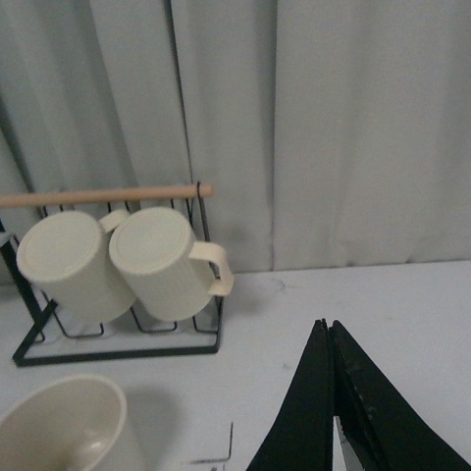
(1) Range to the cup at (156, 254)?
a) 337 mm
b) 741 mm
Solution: a
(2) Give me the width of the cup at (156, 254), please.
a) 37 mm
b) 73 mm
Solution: b
